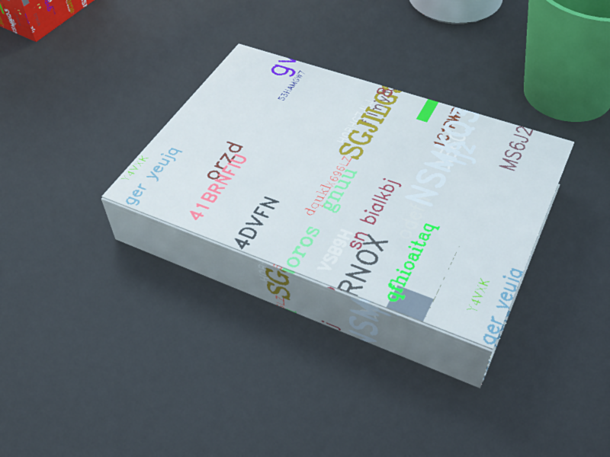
### The book at x=347, y=205 — depth? In inches, please. Roughly is fine.
15

### Looking at this photo, what's the depth of the surface at x=356, y=70? In inches, please. Roughly is fine.
20

### Please determine how far apart the surface at x=102, y=279 and the book at x=347, y=205 are. In inches, please. Roughly is fine.
5

### How far off is the surface at x=474, y=365 from whoever took this picture? In inches, please. Roughly is fine.
13

### Measure the surface at x=356, y=70 to the surface at x=250, y=72, straight line. In inches, please. Roughly is fine.
3

### From where this photo was taken, how far away is the surface at x=523, y=199? In inches, please. Roughly is fine.
15

### Which lies at the greater depth: the surface at x=528, y=355 or the surface at x=250, y=72?
surface at x=250, y=72

